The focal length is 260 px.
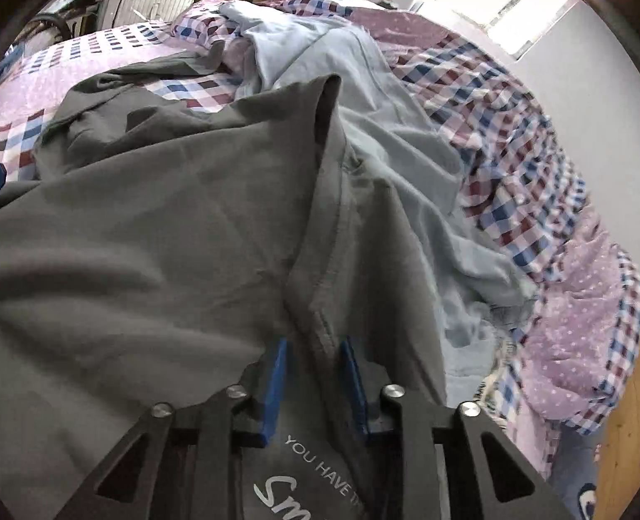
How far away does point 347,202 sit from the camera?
0.491ft

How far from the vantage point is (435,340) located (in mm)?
105

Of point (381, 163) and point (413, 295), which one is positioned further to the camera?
point (381, 163)

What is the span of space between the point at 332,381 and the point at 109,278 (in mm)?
130

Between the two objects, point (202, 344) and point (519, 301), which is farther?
point (519, 301)

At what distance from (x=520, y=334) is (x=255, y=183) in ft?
1.509

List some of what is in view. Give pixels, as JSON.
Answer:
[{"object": "navy cushion", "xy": [581, 487]}]

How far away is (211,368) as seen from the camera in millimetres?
101

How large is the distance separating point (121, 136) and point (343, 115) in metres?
0.216

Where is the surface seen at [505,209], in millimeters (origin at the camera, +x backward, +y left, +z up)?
(-328, -298, 87)

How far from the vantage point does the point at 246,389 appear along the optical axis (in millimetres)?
74

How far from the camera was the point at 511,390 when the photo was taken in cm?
25.7

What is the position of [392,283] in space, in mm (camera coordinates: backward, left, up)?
(-123, -36, -12)

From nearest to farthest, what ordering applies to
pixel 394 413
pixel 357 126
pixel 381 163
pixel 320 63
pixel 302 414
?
pixel 394 413
pixel 302 414
pixel 381 163
pixel 357 126
pixel 320 63

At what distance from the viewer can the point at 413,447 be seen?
0.049m

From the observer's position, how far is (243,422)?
0.204ft

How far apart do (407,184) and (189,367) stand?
18.7cm

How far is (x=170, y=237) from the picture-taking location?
0.131m
